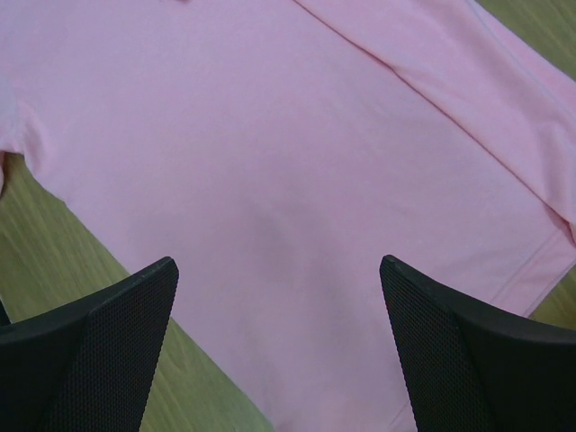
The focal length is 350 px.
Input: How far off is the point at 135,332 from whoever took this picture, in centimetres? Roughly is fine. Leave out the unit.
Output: 11
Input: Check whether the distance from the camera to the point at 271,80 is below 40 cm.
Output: yes
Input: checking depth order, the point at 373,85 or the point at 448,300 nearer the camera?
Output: point at 448,300
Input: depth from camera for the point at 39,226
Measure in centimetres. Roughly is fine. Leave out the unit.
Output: 30
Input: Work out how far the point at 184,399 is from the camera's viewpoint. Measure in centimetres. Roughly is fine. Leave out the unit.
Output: 27
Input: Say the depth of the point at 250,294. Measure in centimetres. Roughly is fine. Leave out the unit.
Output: 28
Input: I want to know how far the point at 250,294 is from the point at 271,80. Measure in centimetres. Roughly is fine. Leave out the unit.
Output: 17
